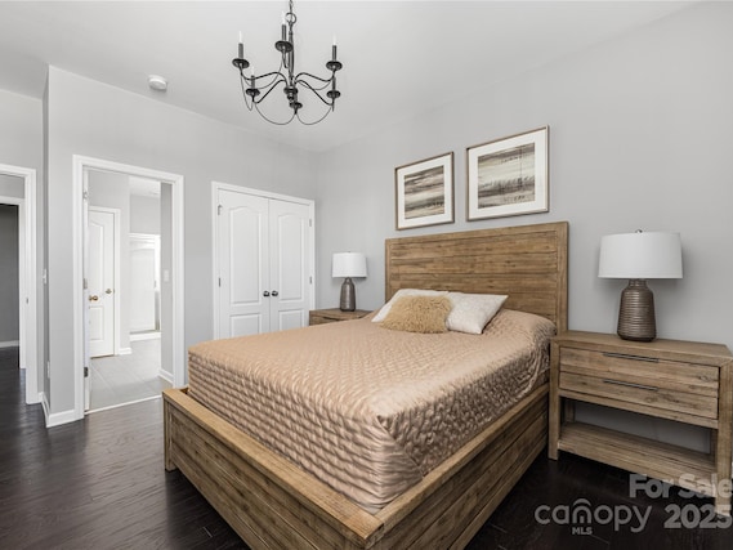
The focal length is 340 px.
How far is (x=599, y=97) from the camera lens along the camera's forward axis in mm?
2428

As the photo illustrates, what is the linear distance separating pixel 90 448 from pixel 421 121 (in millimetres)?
3747

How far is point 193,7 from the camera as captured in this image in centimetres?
199

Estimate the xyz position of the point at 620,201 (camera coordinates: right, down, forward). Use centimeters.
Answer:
(167, -48, 236)

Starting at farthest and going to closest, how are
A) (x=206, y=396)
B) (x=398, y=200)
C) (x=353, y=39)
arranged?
(x=398, y=200), (x=353, y=39), (x=206, y=396)

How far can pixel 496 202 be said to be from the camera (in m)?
2.88

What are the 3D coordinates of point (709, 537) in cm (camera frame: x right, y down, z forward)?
(149, 114, 157)

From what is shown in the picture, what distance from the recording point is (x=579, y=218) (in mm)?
2514

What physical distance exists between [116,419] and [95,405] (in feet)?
1.54

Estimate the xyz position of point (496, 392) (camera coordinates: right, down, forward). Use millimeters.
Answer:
(603, 547, 1637)

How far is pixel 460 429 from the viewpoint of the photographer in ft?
4.49

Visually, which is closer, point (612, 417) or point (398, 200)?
point (612, 417)

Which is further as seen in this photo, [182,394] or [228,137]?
[228,137]

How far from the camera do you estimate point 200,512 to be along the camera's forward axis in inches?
63.7

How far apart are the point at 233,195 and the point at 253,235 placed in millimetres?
471

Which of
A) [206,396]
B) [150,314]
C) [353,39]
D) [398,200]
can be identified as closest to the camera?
[206,396]

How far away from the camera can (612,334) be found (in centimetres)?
236

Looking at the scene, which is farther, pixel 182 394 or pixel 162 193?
pixel 162 193

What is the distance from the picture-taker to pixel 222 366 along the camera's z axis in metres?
1.69

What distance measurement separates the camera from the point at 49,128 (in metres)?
2.52

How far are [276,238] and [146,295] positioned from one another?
4523mm

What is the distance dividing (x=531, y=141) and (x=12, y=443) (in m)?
4.26

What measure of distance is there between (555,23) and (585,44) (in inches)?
14.5
